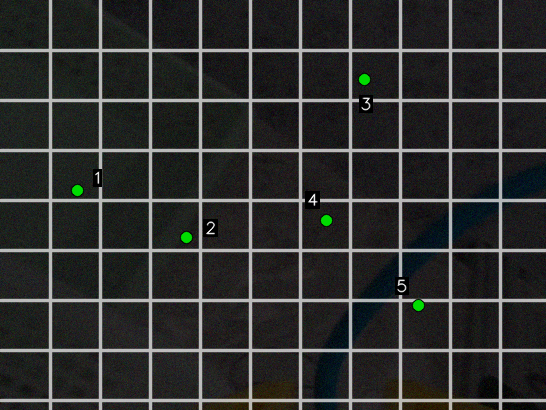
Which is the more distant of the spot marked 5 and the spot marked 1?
The spot marked 5.

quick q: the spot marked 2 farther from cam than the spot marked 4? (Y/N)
N.

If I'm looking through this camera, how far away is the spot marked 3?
22.7 inches.

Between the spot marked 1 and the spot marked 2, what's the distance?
3.4 inches.

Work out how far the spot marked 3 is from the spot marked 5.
10.4 inches.

